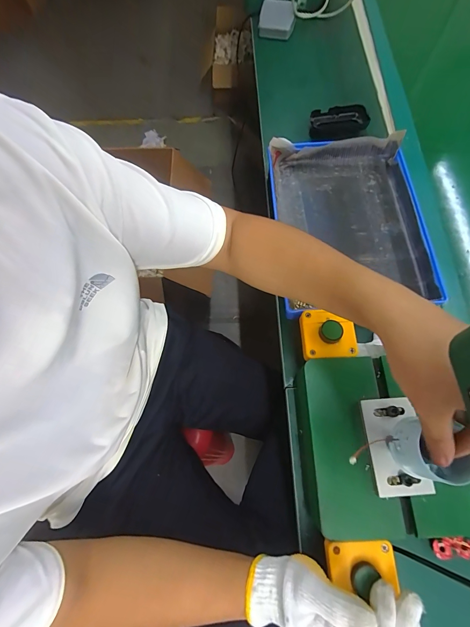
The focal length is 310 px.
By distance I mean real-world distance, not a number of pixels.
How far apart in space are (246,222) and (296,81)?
2.010 feet

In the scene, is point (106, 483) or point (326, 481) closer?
point (326, 481)

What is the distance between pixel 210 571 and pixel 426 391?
0.315m

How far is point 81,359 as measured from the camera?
351 millimetres

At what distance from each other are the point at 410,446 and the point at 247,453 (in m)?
0.980

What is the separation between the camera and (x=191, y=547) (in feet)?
1.236

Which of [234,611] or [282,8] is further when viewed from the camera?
[282,8]

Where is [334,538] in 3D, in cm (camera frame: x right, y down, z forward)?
(10.5, 23.4, 31.3)

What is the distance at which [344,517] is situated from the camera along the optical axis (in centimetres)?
32.1

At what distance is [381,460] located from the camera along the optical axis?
1.078ft

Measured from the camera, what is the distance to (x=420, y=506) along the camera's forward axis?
31.5 cm

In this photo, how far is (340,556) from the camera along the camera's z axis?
0.311m

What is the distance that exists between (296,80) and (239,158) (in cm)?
89.3

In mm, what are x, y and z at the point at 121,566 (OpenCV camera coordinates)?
(-131, 294, 357)

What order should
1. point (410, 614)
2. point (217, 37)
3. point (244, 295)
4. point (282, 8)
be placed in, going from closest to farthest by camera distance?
point (410, 614) < point (282, 8) < point (244, 295) < point (217, 37)

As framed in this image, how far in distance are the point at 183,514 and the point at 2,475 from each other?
0.275m

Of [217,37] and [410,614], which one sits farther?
[217,37]

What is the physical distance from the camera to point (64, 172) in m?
0.240

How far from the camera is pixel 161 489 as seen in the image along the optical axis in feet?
1.540

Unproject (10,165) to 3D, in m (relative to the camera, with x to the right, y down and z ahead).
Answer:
(-0.152, -0.100, 0.215)

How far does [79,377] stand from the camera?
13.87 inches

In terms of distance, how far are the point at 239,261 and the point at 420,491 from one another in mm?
316

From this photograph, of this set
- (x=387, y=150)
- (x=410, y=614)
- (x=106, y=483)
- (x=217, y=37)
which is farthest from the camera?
(x=217, y=37)
